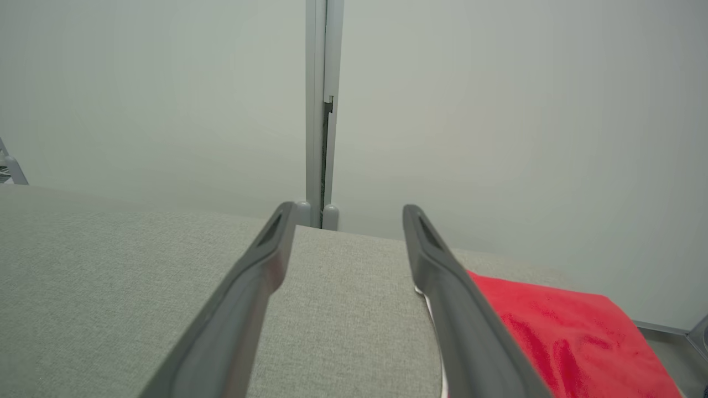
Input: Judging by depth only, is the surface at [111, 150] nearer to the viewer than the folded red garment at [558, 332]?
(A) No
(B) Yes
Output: (A) No
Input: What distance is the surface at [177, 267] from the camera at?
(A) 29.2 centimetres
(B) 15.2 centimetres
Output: (A) 29.2 centimetres
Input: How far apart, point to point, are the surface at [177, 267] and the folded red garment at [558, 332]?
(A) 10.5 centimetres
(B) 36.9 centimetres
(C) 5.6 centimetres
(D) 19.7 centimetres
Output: (B) 36.9 centimetres
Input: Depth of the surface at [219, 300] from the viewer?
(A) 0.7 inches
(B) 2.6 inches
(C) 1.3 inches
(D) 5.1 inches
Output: (B) 2.6 inches
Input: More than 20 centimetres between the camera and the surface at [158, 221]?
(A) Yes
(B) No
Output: (A) Yes
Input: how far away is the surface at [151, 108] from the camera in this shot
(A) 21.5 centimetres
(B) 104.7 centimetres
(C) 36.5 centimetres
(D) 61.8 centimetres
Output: (D) 61.8 centimetres
